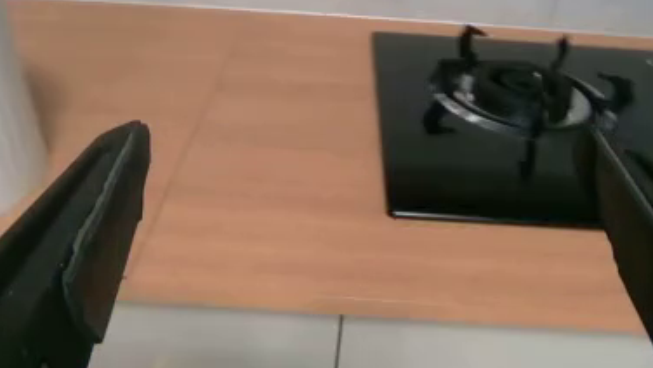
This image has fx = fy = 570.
> Is point <386, 70> located more distant from the camera compared to point <230, 275>?
Yes.
> Is point <231, 91> located more distant from the camera compared to point <534, 301>?
Yes.
> Is point <448, 63> in excess of 500 millimeters from the lens?
Yes.
> Compute the depth of point <445, 72> in camera coordinates. [mm] Answer in a sentence.
It's 688 millimeters away.
> how far away is point <148, 30> from the camera in this shot
[mm] Answer in a sentence.
I'd say 738 millimeters.
> what's the real distance point <231, 91> to point <448, 63>
[mm] Answer in a sentence.
It comes to 275 millimeters.
> distance from point <148, 30> to point <230, 275>? [mm] Tell me briefly.
Looks like 445 millimeters.
